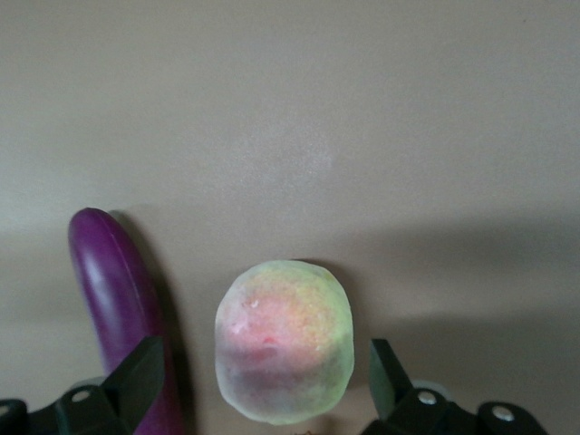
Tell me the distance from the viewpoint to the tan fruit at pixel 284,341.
approx. 153 mm

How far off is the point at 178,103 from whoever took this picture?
approx. 232 mm

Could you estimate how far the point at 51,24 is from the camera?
approx. 256 mm

